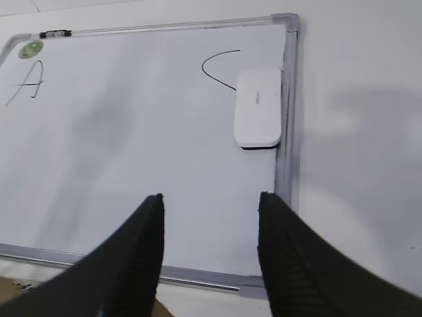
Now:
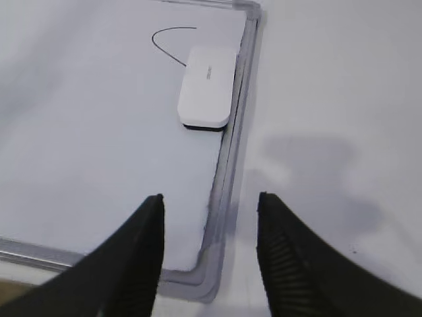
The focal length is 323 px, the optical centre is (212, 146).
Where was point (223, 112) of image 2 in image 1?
[274, 132]
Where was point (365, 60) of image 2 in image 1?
[410, 55]
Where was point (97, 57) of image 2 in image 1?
[160, 93]
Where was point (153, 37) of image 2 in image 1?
[203, 66]
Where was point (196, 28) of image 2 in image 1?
[240, 50]
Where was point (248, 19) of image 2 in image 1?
[288, 32]
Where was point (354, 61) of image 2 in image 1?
[398, 58]
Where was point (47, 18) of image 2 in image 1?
[114, 63]
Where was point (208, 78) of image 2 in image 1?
[257, 102]
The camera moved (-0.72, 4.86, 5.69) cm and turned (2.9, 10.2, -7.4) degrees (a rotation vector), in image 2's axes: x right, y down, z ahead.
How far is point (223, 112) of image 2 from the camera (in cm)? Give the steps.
In image 1: (274, 132)
Lens distortion: small
Without the rotation = (274, 132) rotated by (-2.9, -10.2, 7.4) degrees = (216, 153)
Disparity in y = 153 - 112 = 41 px
Pixels from centre = 153 - 146 = 7 px
Depth = (focal length * move down - pixels from centre * move ahead) / disparity = (323 * 4.86 - 7 * 5.69) / 41 = (1569.78 - 39.83) / 41 = 1529.95 / 41 = 37.3 cm
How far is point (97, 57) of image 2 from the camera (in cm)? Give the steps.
In image 1: (160, 93)
Lens distortion: small
Without the rotation = (160, 93) rotated by (-2.9, -10.2, 7.4) degrees = (106, 97)
Disparity in y = 97 - 57 = 40 px
Pixels from centre = 97 - 146 = -49 px
Depth = (focal length * move down - pixels from centre * move ahead) / disparity = (323 * 4.86 - (-49) * 5.69) / 40 = (1569.78 - (-278.81)) / 40 = 1848.59 / 40 = 46.2 cm
